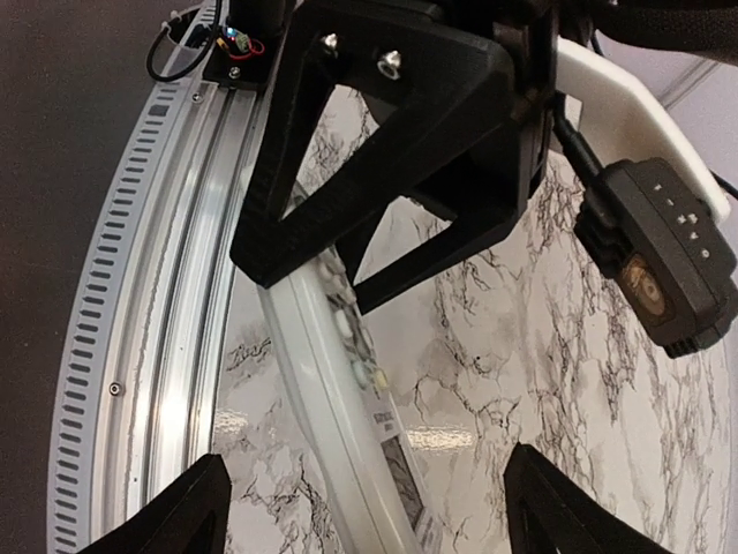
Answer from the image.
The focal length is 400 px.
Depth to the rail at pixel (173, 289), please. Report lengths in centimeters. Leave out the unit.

28.2

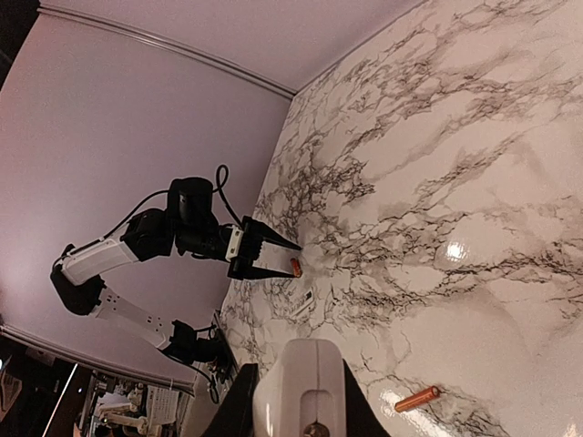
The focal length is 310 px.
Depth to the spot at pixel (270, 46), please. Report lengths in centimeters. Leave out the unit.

74.0

